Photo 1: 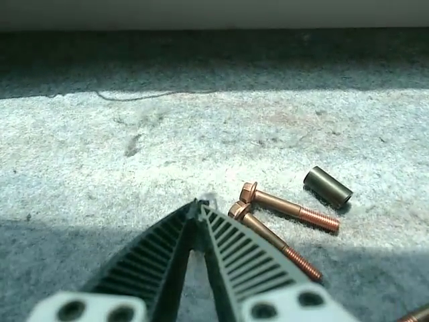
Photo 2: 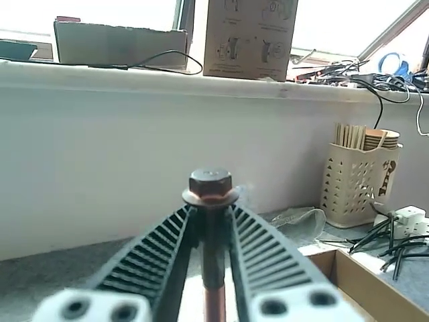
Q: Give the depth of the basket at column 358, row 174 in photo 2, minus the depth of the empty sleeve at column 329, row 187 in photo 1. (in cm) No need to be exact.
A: 35 centimeters
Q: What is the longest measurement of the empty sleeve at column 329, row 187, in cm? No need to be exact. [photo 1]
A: ~3 centimeters
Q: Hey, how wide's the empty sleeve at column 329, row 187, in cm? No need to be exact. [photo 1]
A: ~2 centimeters
